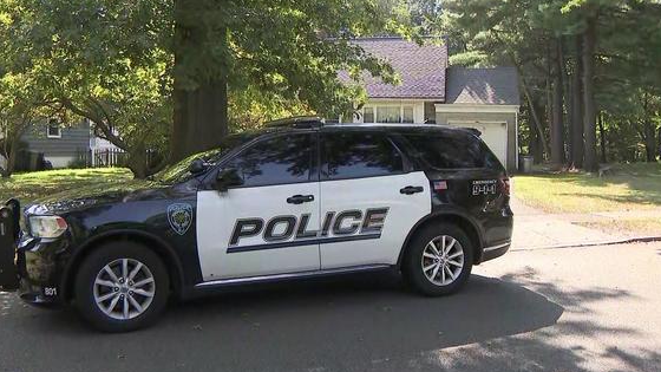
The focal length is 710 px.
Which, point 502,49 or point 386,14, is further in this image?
point 502,49

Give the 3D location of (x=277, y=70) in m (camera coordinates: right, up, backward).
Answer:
(-0.81, 1.78, -10.97)

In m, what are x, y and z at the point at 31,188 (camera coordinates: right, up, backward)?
(-8.52, -0.07, -20.39)

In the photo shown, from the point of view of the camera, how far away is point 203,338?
587cm

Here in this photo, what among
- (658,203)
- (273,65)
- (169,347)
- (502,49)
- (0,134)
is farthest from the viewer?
(502,49)

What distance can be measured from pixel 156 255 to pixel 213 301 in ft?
3.65

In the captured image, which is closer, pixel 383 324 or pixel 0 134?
pixel 383 324

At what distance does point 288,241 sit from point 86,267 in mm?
1744

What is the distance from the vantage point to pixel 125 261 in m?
6.03

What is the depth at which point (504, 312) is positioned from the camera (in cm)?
664

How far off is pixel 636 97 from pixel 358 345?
28706mm

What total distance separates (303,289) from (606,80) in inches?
1023

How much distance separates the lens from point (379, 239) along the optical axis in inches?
270

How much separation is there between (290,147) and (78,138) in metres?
31.8

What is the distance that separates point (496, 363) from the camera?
517 cm

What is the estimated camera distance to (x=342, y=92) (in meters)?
12.4

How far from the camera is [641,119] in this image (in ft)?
153

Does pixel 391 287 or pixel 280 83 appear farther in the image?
pixel 280 83

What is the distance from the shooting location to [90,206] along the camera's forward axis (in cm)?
598

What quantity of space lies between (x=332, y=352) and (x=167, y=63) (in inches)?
260

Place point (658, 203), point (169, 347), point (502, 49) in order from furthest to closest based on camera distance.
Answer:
1. point (502, 49)
2. point (658, 203)
3. point (169, 347)

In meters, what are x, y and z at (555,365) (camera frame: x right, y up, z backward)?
(1.61, -1.29, -5.11)

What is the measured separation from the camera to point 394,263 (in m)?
7.02
